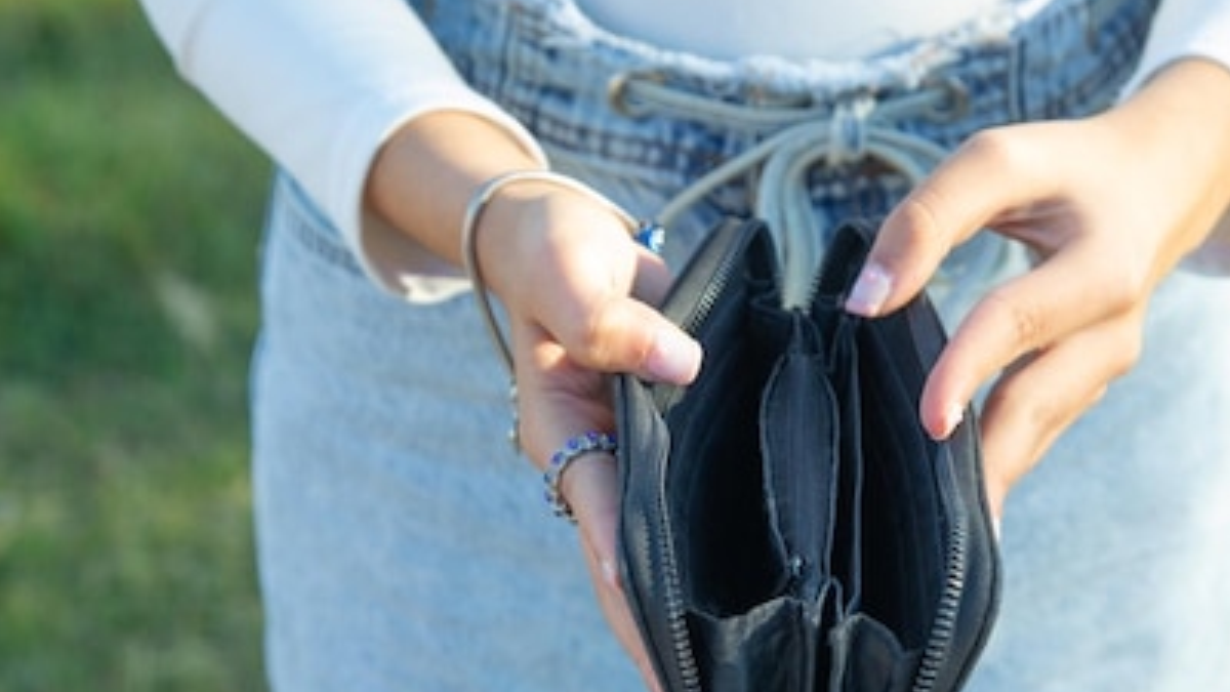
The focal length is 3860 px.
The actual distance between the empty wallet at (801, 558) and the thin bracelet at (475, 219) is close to 12.1 centimeters.
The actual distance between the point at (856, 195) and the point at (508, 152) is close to 10.8 centimeters.
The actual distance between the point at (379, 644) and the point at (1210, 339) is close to 25.4 centimeters.
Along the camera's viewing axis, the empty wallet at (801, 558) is 97.1 centimeters out.
